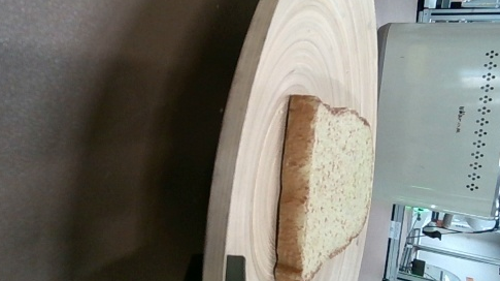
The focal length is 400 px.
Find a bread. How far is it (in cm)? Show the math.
Position in the image: (327, 190)
Endpoints: (319, 270), (331, 107)
Apparent size = √((331 − 319)² + (270 − 107)²) = 163 px
True size ≈ 9.8 cm
Distance = focal length × true size / apparent size = 400 × 9.8 / 163 = 24.0 cm
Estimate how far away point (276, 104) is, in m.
0.208
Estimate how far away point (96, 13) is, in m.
0.122
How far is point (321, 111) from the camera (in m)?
0.217
